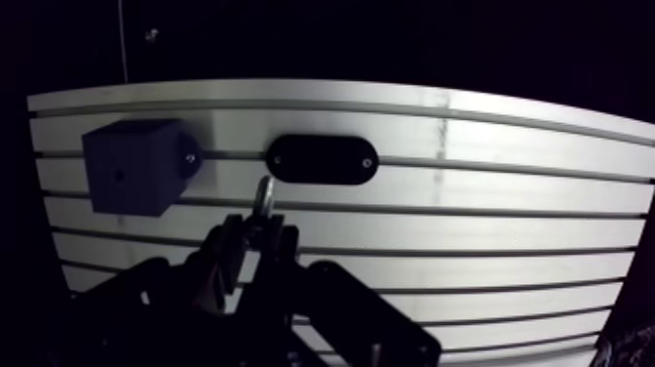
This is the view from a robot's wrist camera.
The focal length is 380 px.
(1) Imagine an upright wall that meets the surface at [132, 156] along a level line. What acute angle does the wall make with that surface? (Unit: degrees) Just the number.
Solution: 89
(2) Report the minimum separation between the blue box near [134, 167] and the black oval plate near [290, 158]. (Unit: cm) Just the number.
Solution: 6.5
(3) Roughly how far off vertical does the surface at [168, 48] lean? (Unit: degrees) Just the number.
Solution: 90
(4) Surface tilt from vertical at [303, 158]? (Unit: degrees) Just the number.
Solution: 84
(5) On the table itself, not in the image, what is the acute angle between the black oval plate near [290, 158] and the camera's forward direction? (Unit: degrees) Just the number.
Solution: 88
